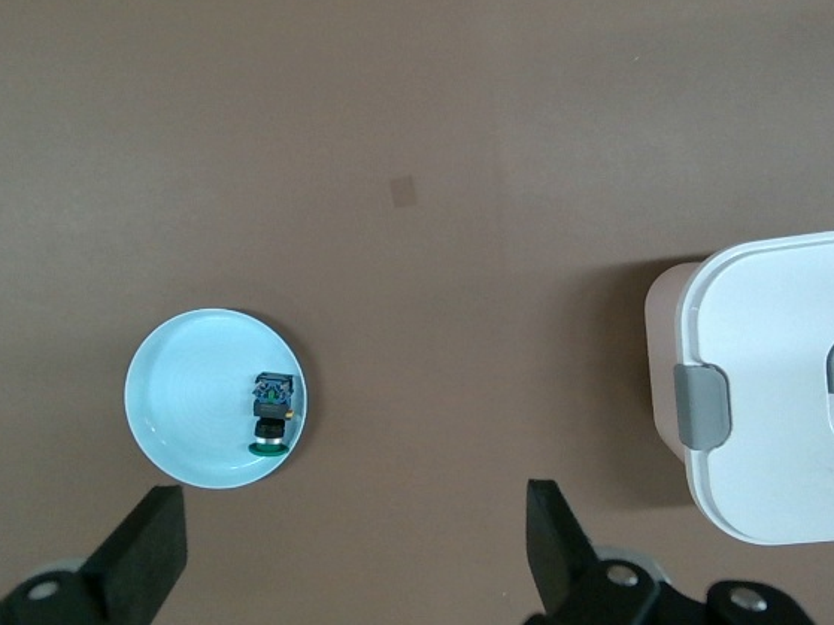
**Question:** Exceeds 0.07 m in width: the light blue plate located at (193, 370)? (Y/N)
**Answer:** Y.

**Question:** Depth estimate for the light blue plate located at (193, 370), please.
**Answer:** 594 mm.

